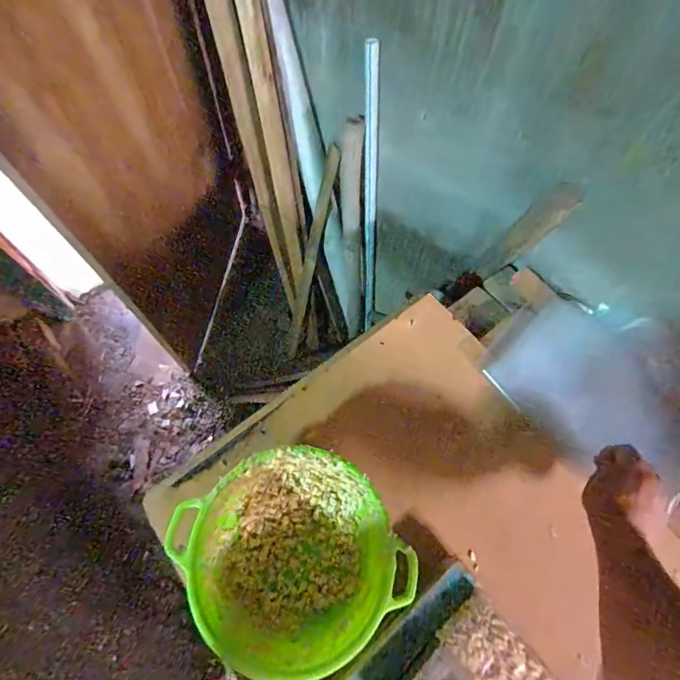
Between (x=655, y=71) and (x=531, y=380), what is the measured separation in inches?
16.54

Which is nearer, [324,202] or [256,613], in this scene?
[256,613]

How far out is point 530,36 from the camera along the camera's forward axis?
1.765 ft

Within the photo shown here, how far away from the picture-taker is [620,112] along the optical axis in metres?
0.503

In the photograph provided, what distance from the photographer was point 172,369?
1.636 meters

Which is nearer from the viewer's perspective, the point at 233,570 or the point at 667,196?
the point at 233,570

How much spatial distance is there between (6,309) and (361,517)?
5.264 feet

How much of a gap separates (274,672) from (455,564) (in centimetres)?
22.2

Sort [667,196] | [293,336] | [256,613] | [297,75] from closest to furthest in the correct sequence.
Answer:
[256,613], [667,196], [297,75], [293,336]

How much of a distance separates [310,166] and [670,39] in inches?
31.39

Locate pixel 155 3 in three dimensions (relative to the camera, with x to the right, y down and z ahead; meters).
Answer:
(-0.467, -0.852, 1.010)

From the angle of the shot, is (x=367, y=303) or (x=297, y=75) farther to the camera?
(x=367, y=303)

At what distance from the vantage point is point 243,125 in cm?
103.6

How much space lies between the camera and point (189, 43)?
1195 mm

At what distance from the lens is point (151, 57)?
1.081m

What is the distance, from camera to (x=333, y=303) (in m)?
1.430

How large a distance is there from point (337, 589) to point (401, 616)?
7.7 cm

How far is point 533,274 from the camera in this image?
74.5 cm

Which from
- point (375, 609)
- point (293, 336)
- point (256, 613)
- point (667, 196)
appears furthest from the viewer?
point (293, 336)

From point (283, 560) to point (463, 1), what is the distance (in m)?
0.802

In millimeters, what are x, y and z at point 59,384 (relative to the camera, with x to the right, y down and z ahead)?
(-1093, 175, 1557)

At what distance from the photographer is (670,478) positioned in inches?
23.43

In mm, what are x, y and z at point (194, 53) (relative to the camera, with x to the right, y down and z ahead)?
(-446, -880, 1227)
